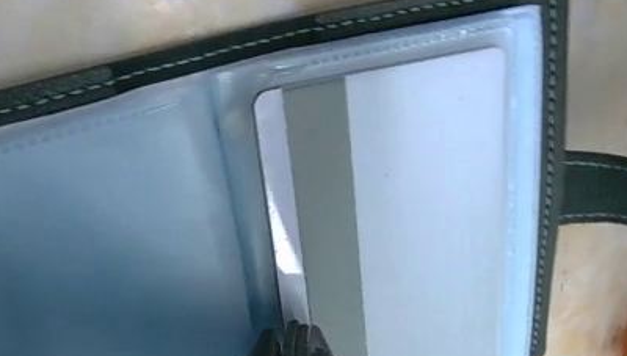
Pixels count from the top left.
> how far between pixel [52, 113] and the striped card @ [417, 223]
Roughly 8.0 cm
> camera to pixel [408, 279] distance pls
Roughly 15.6 cm
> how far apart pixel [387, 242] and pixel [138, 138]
Roughly 6.0 cm
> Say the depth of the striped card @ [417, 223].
Roughly 15.1 cm
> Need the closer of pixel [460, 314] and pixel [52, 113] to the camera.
Pixel [52, 113]
